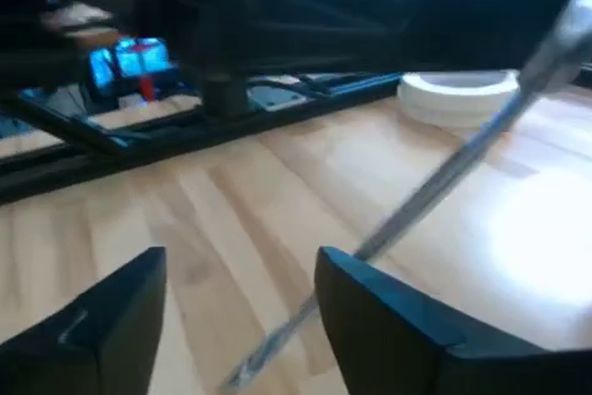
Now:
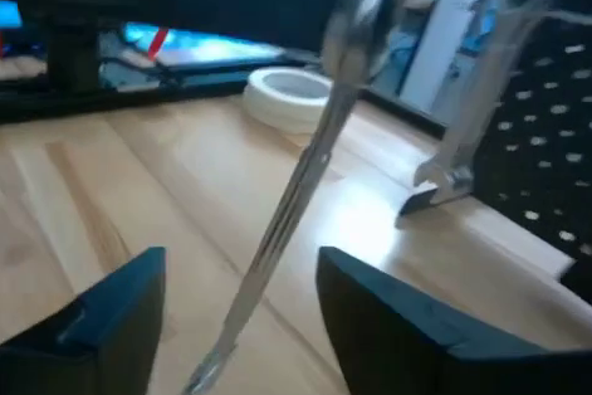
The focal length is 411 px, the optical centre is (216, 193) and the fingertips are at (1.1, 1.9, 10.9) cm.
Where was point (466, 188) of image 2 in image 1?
out of view
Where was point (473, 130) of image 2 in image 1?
out of view
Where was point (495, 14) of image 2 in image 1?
out of view
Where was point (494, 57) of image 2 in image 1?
out of view
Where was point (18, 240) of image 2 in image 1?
[195, 260]
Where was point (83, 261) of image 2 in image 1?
[255, 275]
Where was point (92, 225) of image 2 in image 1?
[258, 239]
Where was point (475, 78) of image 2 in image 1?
out of view
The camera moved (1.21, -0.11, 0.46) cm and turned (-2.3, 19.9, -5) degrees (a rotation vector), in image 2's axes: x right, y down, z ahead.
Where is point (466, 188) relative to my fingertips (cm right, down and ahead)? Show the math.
Same point in image 1: out of view, so can't triangulate
Depth ≈ 27.9 cm
Right of the camera ≈ 17.2 cm
Down from the camera ≈ -0.4 cm
Offset = (right, down, depth) − fingertips = (17.2, -0.4, 27.9) − (1.1, 1.9, 10.9) = (16.1, -2.3, 17.0) cm
Is that point where the fingertips would close? no
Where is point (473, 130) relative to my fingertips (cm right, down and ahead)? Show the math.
Same point in image 1: out of view, so can't triangulate
Depth ≈ 24.9 cm
Right of the camera ≈ 15.8 cm
Down from the camera ≈ -3.9 cm
Offset = (right, down, depth) − fingertips = (15.8, -3.9, 24.9) − (1.1, 1.9, 10.9) = (14.7, -5.8, 14.0) cm
Is that point where the fingertips would close? no
